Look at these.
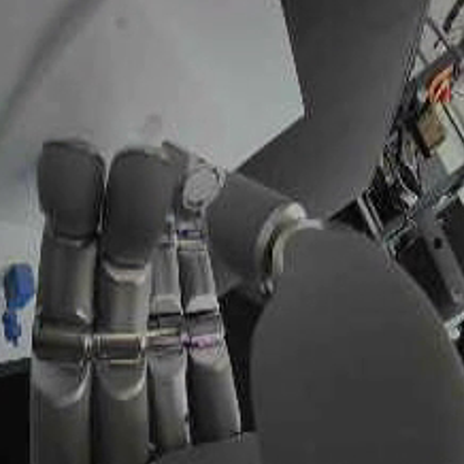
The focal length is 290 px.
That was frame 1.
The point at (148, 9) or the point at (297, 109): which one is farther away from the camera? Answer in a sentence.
In this photo, of the point at (148, 9) and the point at (297, 109), the more distant one is the point at (297, 109).
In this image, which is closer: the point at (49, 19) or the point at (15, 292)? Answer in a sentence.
Looking at the point at (49, 19) and the point at (15, 292), the camera sits closer to the point at (49, 19).
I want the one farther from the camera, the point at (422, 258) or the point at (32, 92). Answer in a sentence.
Of the two, the point at (422, 258) and the point at (32, 92), the farther is the point at (422, 258).
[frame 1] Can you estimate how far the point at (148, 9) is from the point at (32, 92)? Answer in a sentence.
The point at (32, 92) and the point at (148, 9) sit about 1.9 inches from each other.
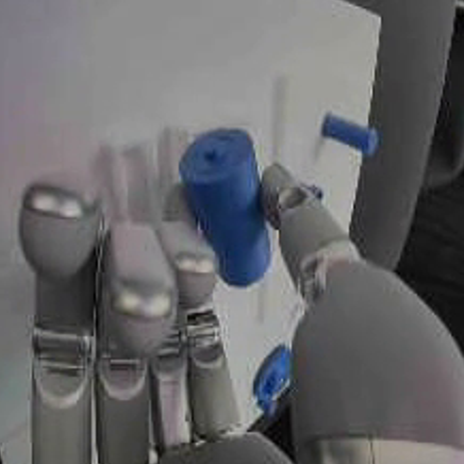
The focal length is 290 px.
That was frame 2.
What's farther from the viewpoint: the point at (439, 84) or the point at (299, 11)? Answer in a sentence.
As for the point at (439, 84) and the point at (299, 11), the farther away is the point at (439, 84).
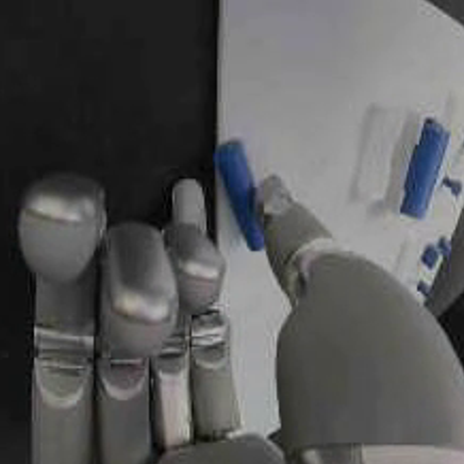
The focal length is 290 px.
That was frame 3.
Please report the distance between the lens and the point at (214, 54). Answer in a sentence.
The image puts the point at (214, 54) at a depth of 4.7 inches.
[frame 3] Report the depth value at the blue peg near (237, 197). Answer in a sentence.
Relative to the camera, the blue peg near (237, 197) sits at a depth of 5.4 inches.
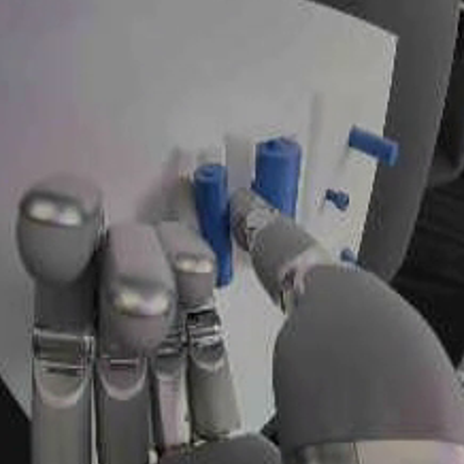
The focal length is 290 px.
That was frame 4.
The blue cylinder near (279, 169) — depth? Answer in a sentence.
The image puts the blue cylinder near (279, 169) at a depth of 5.7 inches.
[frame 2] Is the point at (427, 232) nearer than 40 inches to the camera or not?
nope
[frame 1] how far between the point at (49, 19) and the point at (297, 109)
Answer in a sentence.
The direct distance between the point at (49, 19) and the point at (297, 109) works out to 6.6 inches.
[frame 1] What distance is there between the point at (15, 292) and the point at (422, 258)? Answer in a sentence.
A string stretched from the point at (15, 292) to the point at (422, 258) would measure 50.8 inches.
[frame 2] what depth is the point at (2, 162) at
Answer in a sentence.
The distance from the camera to the point at (2, 162) is 3.6 inches.
